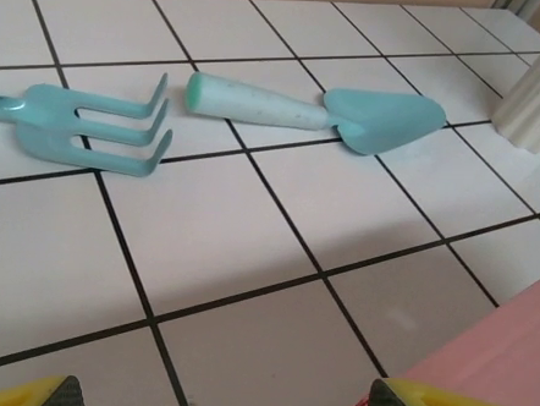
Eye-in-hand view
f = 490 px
As seen in the photo, from the teal fork at x=93, y=125 the gripper is off to the right.
Carrying the teal fork at x=93, y=125 to the teal trowel at x=343, y=116 means a horizontal move to the right in the frame.
